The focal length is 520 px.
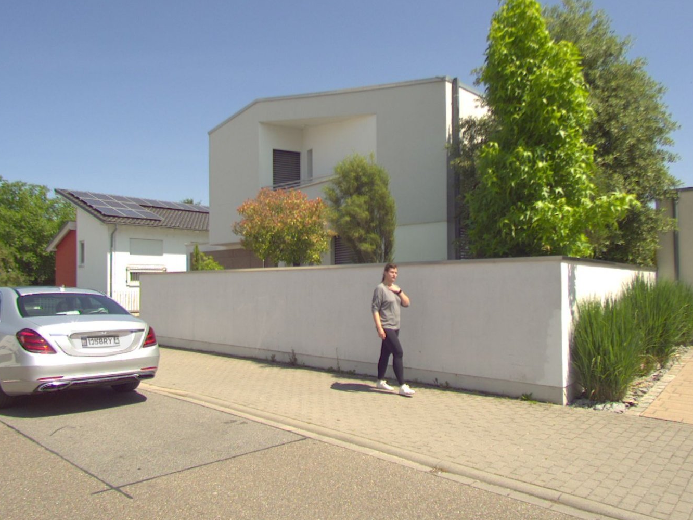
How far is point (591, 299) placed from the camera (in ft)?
23.0

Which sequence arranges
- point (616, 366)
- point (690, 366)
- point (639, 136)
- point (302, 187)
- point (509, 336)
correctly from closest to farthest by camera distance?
point (616, 366), point (509, 336), point (690, 366), point (639, 136), point (302, 187)

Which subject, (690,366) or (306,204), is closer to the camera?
(690,366)

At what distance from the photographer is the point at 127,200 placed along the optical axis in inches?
1140

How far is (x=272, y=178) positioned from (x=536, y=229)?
11.3 meters

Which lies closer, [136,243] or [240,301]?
[240,301]

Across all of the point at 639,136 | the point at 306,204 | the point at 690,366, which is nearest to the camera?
the point at 690,366

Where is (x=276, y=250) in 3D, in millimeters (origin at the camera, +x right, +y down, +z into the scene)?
(-1673, -214, 12259)

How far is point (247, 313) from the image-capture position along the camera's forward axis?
10260 mm

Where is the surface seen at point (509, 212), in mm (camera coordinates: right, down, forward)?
(2193, -628, 7167)

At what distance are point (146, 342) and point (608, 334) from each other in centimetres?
548

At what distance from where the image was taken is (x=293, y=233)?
11.9 metres

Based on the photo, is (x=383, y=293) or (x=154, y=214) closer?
(x=383, y=293)

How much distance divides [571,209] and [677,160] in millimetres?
4383

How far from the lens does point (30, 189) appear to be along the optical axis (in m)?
42.7

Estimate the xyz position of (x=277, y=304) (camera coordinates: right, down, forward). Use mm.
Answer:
(-1313, 814, 9716)

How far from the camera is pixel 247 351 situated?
10.3m

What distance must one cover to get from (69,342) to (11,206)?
1770 inches

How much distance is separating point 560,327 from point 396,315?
205cm

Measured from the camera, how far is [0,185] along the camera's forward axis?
4091 cm

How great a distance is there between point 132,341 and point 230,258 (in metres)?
13.4

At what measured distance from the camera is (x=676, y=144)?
10604 millimetres

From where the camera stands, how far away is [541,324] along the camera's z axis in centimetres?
654
